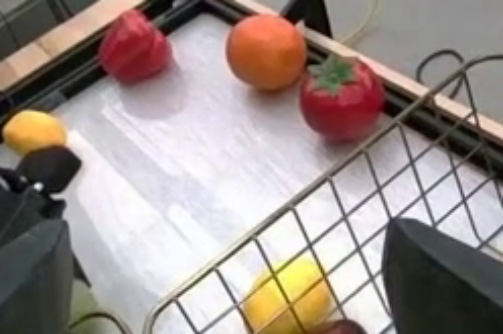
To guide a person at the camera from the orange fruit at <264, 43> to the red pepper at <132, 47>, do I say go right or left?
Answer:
Left
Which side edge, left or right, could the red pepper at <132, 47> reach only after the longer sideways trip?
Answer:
Right
